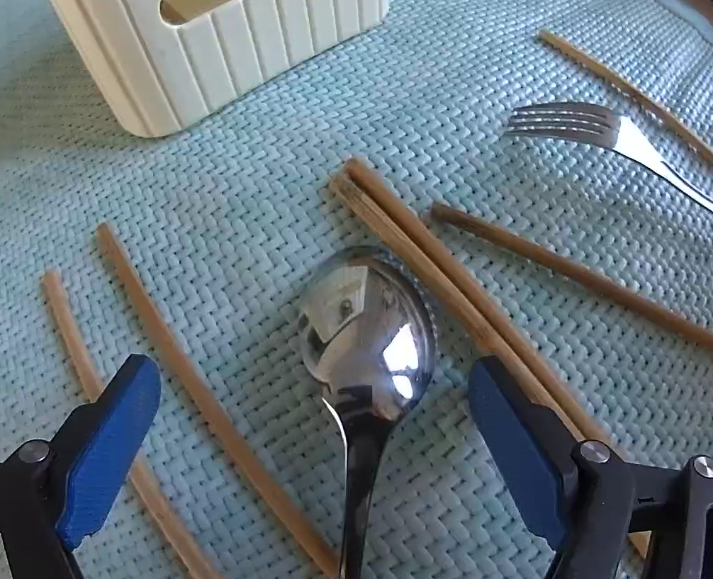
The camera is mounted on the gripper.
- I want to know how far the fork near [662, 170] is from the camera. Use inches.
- The fork near [662, 170] sits about 5.7 inches away.
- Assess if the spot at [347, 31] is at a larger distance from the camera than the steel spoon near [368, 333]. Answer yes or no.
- yes
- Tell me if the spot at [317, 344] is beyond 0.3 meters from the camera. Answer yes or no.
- no
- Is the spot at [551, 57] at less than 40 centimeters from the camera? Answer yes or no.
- yes
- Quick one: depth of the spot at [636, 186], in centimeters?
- Roughly 15.5 centimeters.
